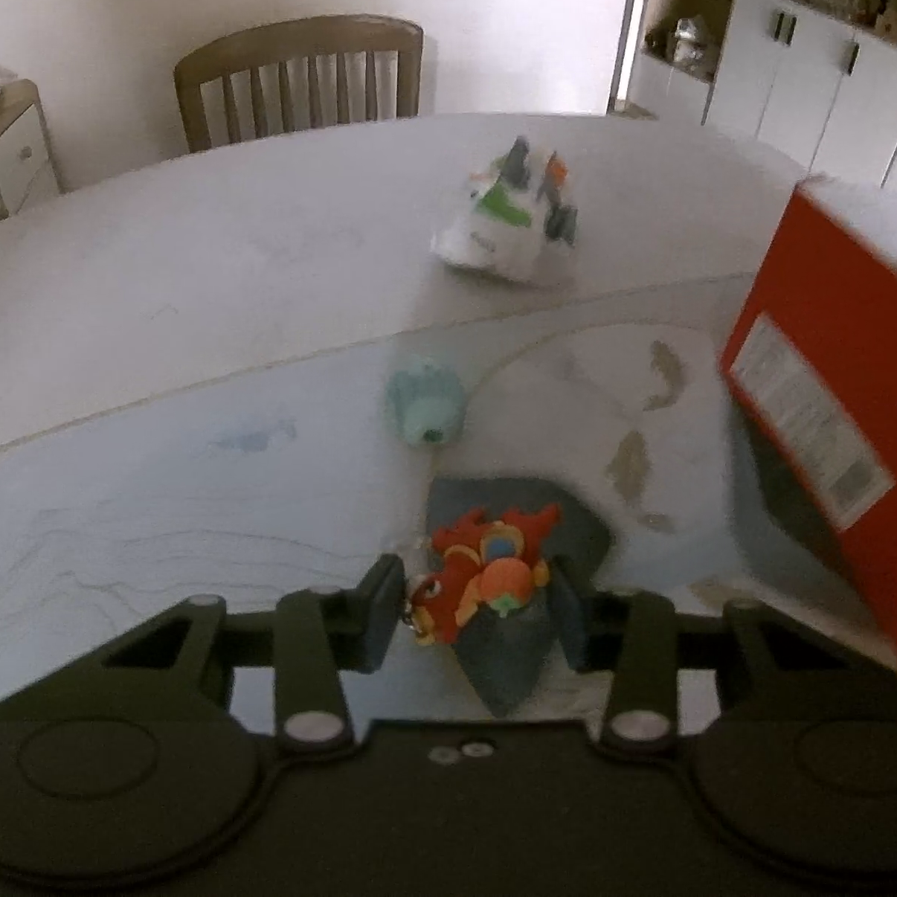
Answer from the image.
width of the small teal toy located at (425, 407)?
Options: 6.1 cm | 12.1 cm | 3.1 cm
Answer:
3.1 cm
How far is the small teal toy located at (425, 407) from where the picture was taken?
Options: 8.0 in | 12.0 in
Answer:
8.0 in
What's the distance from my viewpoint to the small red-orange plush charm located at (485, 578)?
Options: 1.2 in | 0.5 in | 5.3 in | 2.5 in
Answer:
5.3 in
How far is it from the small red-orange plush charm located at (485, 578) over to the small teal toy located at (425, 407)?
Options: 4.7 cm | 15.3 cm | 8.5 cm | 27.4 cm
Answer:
8.5 cm
